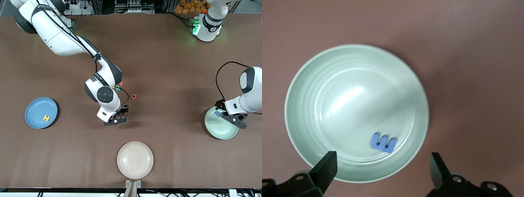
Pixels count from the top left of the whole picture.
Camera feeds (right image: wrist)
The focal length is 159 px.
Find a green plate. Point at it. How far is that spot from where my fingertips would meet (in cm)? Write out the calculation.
Where the fingertips would meet: pixel (384, 160), depth ≈ 16.4 cm
Green plate: pixel (344, 90), depth ≈ 23.7 cm
Forward = object depth - fingertip depth = 23.7 - 16.4 = 7.3 cm
Right of the fingertips ≈ -6.4 cm
Down from the fingertips ≈ -7.6 cm
Distance = √(forward² + right² + down²) = √(7.3² + (-6.4)² + (-7.6)²) = 12.3 cm
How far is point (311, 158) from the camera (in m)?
0.23
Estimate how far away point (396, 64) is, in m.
0.21
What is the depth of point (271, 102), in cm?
23.9
